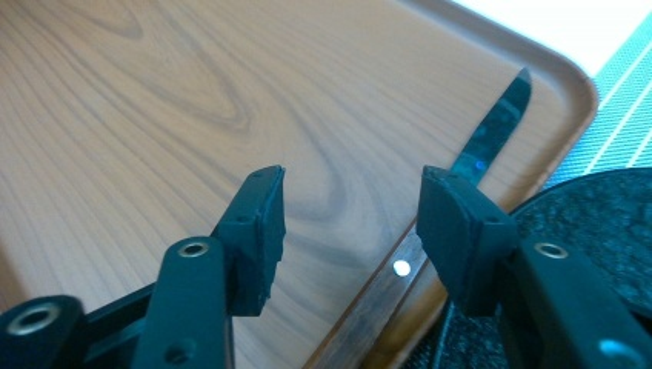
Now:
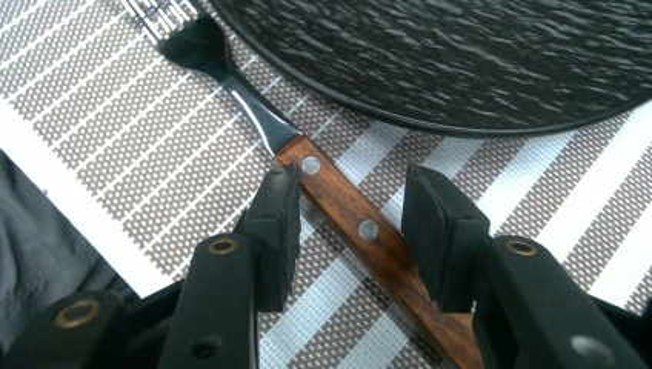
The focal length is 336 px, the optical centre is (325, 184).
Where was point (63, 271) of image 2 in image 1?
out of view
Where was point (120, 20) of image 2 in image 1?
out of view
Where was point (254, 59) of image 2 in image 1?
out of view
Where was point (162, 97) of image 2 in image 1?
out of view
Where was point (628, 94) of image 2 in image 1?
out of view
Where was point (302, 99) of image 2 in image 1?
out of view
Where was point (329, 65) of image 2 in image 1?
out of view
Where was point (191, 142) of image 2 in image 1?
out of view
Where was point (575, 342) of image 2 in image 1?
on the gripper
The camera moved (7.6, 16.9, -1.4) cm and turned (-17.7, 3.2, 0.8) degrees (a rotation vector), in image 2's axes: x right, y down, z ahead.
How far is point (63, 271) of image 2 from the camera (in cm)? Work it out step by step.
Same point in image 1: out of view, so can't triangulate
Depth by eye ≈ 22.7 cm
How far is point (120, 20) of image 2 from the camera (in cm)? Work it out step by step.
Same point in image 1: out of view, so can't triangulate
Depth by eye ≈ 12.9 cm
